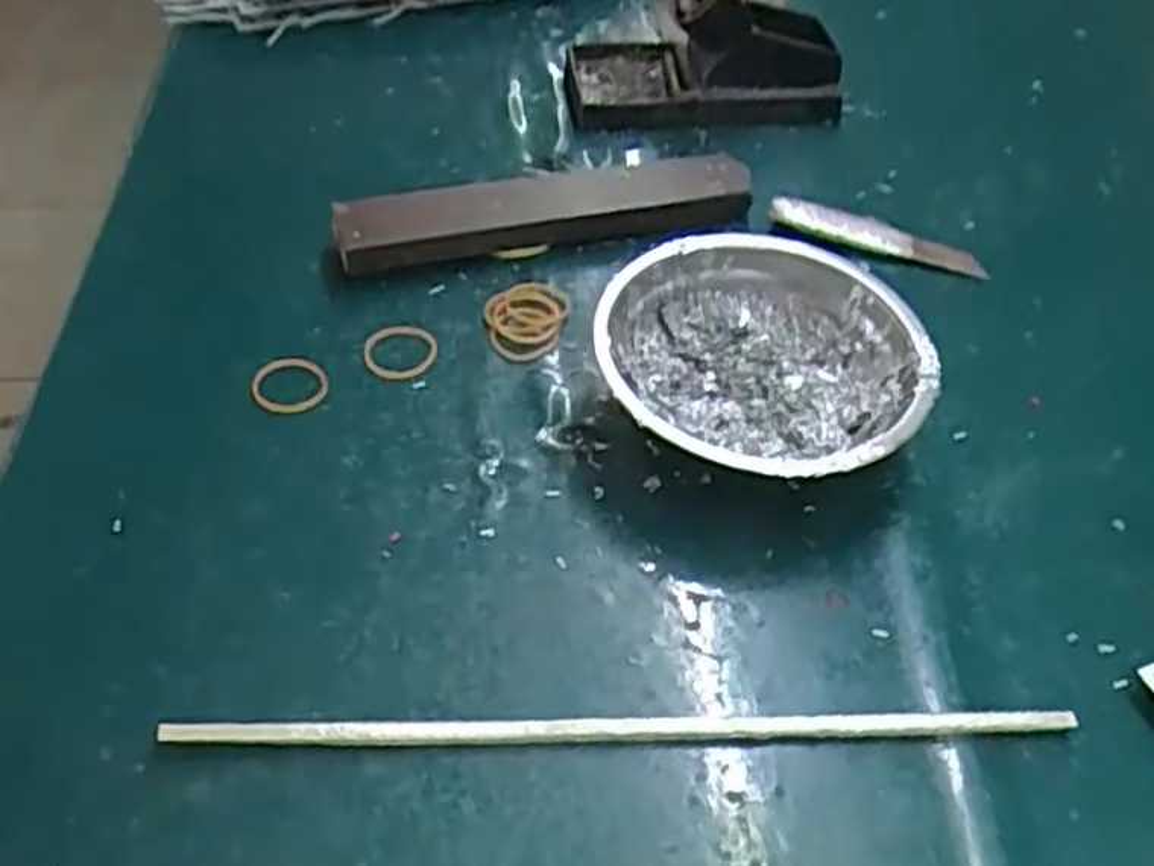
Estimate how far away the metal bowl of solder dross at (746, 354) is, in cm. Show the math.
Opposite edges: (593, 350), (938, 352)
Actual size ~ 13.4 cm
Size in the image = sqrt((938 - 593)**2 + (352 - 350)**2) = 345 px
Focal length ~ 1000 px
Distance = focal length * actual size / size in the image = 1000 * 13.4 / 345 = 38.8 cm
